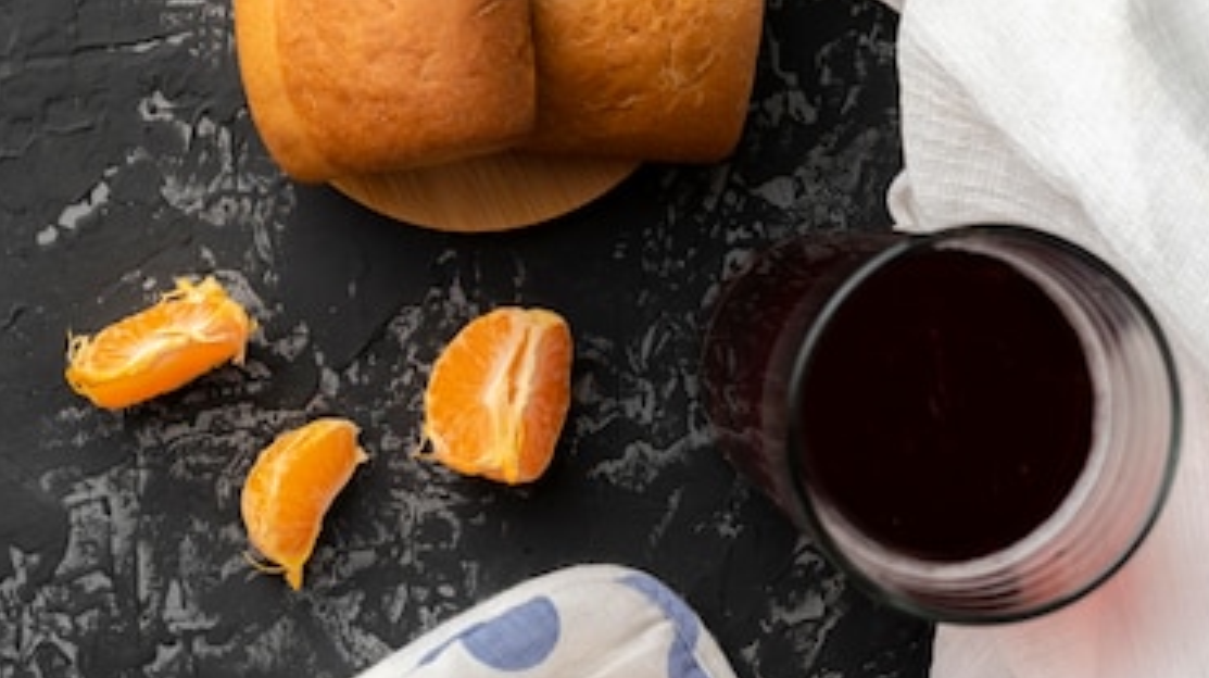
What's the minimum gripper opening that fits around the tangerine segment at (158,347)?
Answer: Somewhere near 18 mm.
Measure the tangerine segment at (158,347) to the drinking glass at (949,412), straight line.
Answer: That's roughly 172 mm.
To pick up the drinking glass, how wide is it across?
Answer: 78 mm or so.
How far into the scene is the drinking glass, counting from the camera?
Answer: It's 591 mm away.
